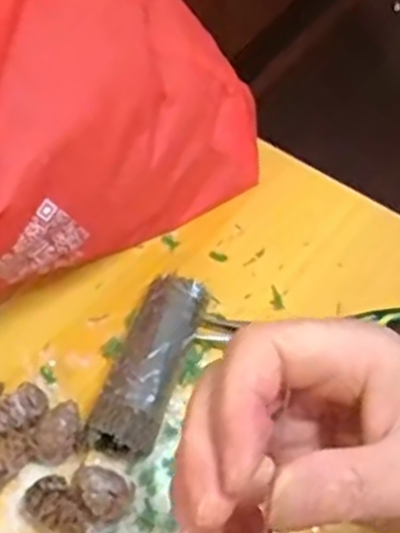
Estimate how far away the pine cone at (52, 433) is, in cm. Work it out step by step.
Opposite edges: (76, 404), (35, 461)
Actual size: about 3.8 cm
Size in the image = sqrt((76 - 35)^2 + (461 - 404)^2) = 70 px
Focal length: about 760 px
Distance from the camera = focal length * actual size / size in the image = 760 * 3.8 / 70 = 41.3 cm
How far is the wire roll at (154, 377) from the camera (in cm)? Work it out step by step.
Opposite edges: (180, 276), (112, 452)
Actual size: about 10.7 cm
Size in the image = sqrt((180 - 112)^2 + (452 - 276)^2) = 189 px
Distance from the camera = focal length * actual size / size in the image = 760 * 10.7 / 189 = 43.0 cm
